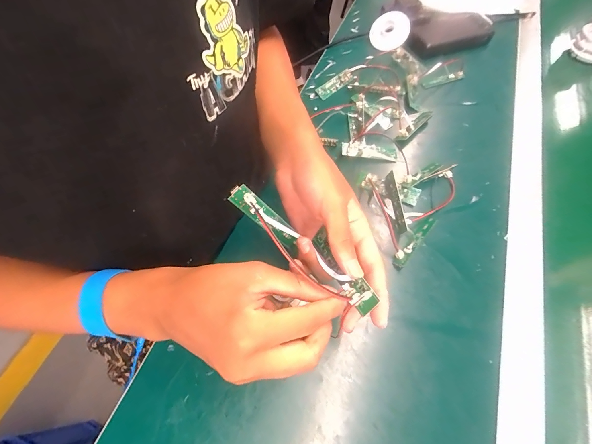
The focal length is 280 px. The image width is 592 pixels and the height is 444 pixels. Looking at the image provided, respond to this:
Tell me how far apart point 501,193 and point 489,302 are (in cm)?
15.3

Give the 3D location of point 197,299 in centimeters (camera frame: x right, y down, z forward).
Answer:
(-6.4, 5.0, 18.4)

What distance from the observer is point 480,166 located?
0.40 m

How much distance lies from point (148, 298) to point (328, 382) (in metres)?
0.19

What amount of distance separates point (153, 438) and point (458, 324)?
12.60 inches

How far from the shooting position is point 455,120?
1.472 ft

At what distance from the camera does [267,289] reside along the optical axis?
19.8 centimetres

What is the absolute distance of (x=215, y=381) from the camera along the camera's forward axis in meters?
0.28

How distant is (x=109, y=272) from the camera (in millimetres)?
228

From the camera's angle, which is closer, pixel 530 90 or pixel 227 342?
pixel 227 342

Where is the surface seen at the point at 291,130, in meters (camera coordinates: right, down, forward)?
(-0.004, -0.088, 0.273)

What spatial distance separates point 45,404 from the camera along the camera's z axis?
3.001 feet

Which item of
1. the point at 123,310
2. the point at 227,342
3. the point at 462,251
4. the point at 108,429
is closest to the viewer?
the point at 227,342

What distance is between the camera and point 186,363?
0.28 m

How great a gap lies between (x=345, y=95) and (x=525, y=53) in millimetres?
344

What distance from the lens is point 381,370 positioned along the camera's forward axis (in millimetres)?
285

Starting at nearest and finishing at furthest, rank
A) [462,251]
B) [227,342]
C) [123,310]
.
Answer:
[227,342] → [123,310] → [462,251]

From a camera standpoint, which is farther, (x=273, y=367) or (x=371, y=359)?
(x=371, y=359)

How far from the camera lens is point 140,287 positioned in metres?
0.21

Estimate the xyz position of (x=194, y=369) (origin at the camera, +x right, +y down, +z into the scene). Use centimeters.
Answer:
(-10.2, 14.8, 28.3)

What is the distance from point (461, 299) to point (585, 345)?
1.09 m

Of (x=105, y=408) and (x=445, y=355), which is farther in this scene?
(x=105, y=408)

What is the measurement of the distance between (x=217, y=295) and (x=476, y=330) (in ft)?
0.91
